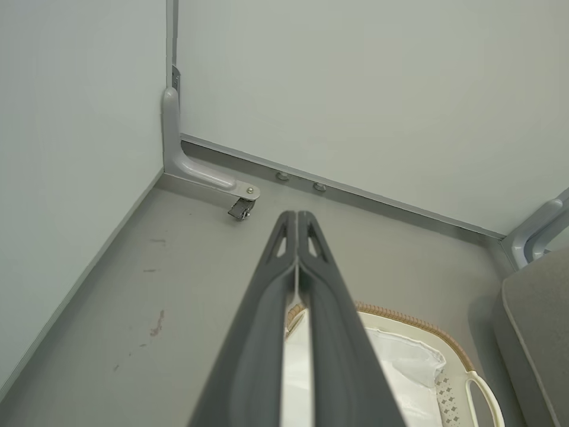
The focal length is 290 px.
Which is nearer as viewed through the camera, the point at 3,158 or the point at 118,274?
the point at 3,158

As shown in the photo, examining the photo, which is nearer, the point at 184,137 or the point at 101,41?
the point at 101,41

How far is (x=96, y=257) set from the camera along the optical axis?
445 mm

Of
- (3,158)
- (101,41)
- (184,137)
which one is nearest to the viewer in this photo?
(3,158)

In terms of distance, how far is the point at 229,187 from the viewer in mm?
632

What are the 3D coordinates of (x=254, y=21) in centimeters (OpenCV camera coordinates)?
(-5.4, -35.2, 51.1)

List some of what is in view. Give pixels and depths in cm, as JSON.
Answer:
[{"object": "basket", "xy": [418, 324], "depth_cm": 44.5}]

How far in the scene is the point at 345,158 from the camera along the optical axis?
2.285 feet

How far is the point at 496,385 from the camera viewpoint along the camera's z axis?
572 mm

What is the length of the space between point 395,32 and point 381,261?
49.8 cm

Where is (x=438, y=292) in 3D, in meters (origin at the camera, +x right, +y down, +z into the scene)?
(0.378, 0.192, 0.701)

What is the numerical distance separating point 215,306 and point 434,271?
1.835ft

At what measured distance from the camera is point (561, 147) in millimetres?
604

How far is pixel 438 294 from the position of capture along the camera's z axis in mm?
696

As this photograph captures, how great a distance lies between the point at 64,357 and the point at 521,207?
102.4 centimetres

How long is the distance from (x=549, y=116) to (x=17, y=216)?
2.890 feet

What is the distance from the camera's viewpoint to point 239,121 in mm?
660

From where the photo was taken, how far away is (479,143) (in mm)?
624
